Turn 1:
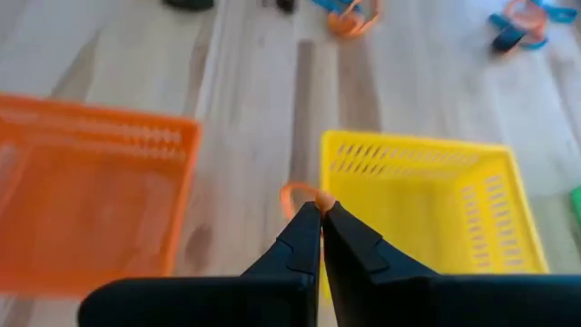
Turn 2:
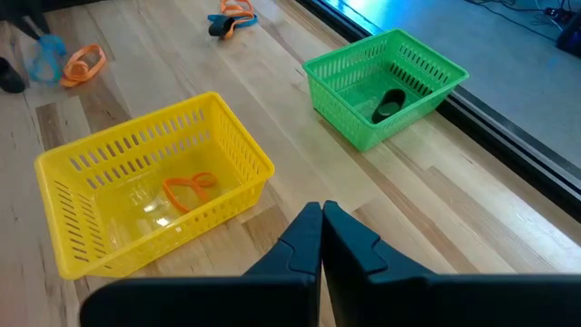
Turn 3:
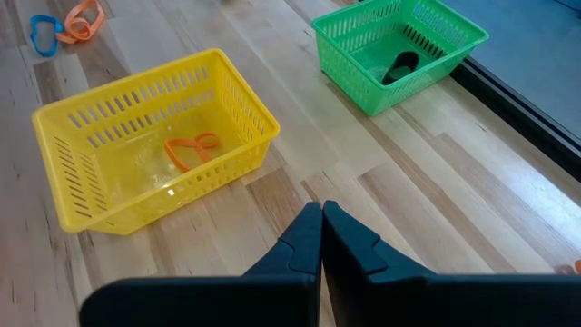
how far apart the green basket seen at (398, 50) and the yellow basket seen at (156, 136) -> 294 millimeters
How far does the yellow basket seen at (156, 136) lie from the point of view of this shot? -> 275 millimeters
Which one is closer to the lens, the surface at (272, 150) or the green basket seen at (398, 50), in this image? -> the surface at (272, 150)
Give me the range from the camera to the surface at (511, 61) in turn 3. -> 1729 millimeters
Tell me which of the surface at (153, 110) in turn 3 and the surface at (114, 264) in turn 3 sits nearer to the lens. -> the surface at (114, 264) in turn 3
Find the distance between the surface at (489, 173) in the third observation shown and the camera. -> 280 millimeters
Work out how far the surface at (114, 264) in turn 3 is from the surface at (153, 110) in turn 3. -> 133 millimeters
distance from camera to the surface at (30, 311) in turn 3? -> 199 millimeters
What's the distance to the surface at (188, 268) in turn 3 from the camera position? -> 220 millimeters
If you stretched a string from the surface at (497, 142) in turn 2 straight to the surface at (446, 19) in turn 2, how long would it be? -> 2429 millimeters
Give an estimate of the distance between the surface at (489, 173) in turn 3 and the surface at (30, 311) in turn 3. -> 386 millimeters
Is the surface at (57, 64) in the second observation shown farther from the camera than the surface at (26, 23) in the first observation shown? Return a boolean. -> true
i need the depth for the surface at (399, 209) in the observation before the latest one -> 282 millimeters
